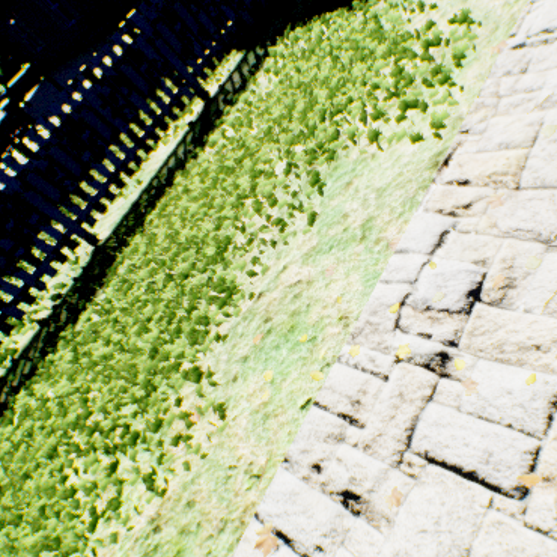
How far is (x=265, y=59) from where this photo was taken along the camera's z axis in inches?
263

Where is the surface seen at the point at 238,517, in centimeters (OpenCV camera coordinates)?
(-21, 130, 264)

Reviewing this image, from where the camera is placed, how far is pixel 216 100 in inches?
276

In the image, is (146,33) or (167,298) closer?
(167,298)

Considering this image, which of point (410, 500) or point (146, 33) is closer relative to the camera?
point (410, 500)

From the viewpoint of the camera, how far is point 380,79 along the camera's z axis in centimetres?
424

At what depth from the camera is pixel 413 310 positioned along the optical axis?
101 inches

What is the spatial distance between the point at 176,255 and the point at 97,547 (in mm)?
2581

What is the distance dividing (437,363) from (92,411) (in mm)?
3079

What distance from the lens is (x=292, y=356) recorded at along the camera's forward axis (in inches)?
121

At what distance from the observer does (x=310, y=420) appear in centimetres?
261

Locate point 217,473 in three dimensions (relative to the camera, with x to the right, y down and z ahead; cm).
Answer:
(-35, 117, 292)

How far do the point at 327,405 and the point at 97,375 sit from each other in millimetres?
2583

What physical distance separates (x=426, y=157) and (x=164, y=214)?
3.23 metres

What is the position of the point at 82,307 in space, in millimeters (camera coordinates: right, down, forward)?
(-2136, 327, 5557)

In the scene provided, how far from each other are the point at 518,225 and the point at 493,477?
51.1 inches

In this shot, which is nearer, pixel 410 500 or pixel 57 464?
pixel 410 500

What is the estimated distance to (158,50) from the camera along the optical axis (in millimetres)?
6770

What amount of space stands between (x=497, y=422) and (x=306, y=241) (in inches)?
81.1

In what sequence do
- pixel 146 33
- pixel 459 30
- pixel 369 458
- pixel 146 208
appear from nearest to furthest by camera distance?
1. pixel 369 458
2. pixel 459 30
3. pixel 146 208
4. pixel 146 33

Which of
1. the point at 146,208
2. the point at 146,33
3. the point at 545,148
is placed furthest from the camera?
the point at 146,33

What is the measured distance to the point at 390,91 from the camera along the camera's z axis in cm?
402

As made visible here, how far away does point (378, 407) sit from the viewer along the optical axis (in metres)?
2.38
